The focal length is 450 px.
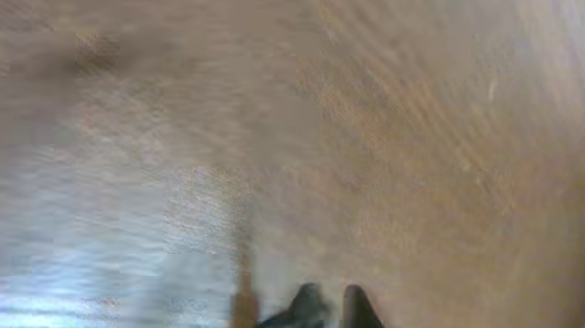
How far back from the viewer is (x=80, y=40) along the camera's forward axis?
0.130 metres

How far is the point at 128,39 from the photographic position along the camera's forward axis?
138 mm

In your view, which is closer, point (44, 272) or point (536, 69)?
point (44, 272)

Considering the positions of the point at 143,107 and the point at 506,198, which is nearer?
the point at 143,107

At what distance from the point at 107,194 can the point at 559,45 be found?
340 millimetres

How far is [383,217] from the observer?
0.250 m

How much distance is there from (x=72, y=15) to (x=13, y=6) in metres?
0.013

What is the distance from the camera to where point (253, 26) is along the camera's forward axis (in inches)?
6.37

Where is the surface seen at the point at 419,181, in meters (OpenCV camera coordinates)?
(0.076, 0.011, 0.262)

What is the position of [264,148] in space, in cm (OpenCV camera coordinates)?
(-1.1, -0.6, 18.2)

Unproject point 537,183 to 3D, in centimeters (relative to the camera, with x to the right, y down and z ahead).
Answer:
(22.6, 1.8, 38.9)

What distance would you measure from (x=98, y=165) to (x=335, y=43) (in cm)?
10.3

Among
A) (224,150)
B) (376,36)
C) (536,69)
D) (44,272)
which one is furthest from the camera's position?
(536,69)

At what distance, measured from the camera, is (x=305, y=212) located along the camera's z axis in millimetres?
209

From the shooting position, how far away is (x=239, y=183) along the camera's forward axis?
0.180 m

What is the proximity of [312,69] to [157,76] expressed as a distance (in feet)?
0.212

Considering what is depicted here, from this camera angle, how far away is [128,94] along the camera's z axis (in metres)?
0.143

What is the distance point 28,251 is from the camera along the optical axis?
14.1cm

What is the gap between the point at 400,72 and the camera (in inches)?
8.63

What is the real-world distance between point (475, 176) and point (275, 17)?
0.207 metres

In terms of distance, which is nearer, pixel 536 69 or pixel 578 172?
pixel 536 69

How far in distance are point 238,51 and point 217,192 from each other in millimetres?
54

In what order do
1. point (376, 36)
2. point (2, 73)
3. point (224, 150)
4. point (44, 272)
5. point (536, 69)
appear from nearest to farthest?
point (2, 73)
point (44, 272)
point (224, 150)
point (376, 36)
point (536, 69)
